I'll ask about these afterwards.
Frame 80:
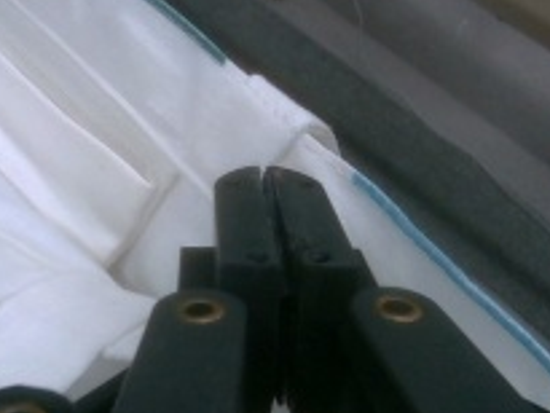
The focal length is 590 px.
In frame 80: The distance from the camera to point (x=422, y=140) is 6ft.
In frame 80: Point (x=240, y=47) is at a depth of 6ft.
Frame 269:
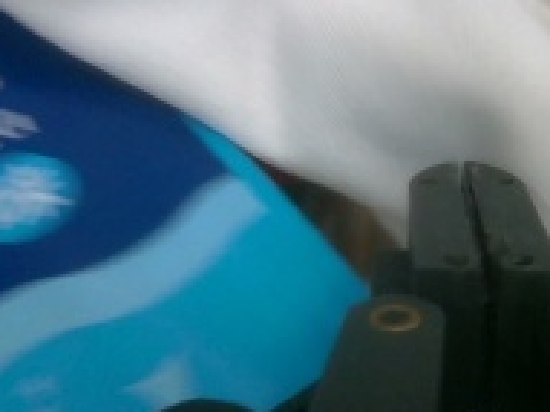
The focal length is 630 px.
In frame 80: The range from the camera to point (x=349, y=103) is 6ft.
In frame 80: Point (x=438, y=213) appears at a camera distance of 6ft.
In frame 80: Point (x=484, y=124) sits 7ft from the camera.
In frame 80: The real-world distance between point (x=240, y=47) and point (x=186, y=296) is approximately 6ft.
